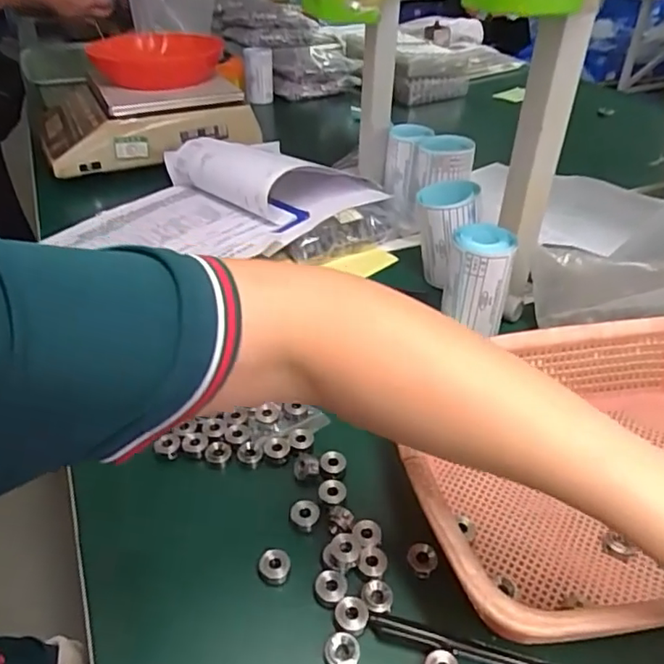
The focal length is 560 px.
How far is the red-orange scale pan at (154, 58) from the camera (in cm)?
94.6
